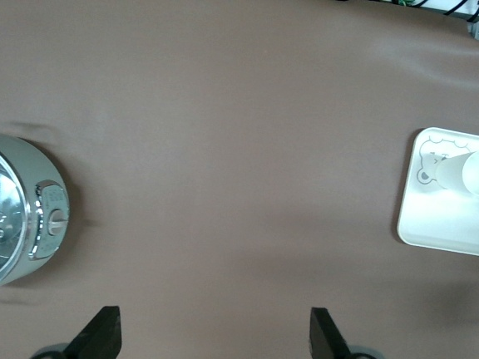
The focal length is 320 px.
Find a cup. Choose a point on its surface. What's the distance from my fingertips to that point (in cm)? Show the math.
Where the fingertips would meet: pixel (215, 324), depth ~ 16.4 cm
Cup: pixel (471, 172), depth ~ 51.8 cm
Ahead = object depth - fingertip depth = 51.8 - 16.4 = 35.4 cm
Right of the fingertips ~ 39.4 cm
Down from the fingertips ~ -11.2 cm
Straight-line distance = sqrt(ahead**2 + right**2 + down**2) = sqrt(35.4**2 + 39.4**2 + (-11.2)**2) = 54.1 cm
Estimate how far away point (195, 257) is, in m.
0.589
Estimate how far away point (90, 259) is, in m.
0.579
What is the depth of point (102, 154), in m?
0.568
